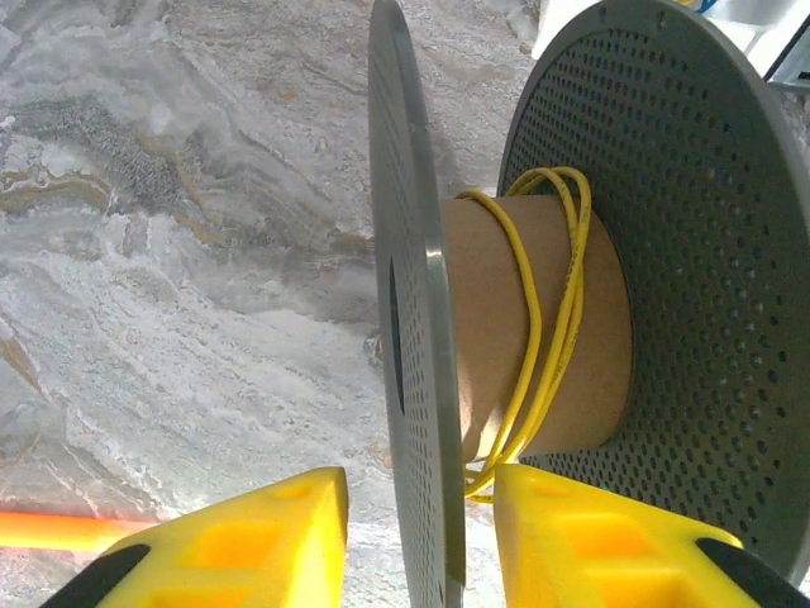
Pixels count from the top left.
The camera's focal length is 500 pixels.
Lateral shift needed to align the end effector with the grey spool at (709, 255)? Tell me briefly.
Approximately 2.4 inches right.

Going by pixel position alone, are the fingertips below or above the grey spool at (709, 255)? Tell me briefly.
In the picture, the fingertips are below the grey spool at (709, 255).

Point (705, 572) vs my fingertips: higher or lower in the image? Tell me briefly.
Point (705, 572) is lower in the image.

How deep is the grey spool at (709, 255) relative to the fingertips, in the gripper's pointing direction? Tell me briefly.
Around 1.2 inches to go.

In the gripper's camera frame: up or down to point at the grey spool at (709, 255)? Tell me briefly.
Should be up.

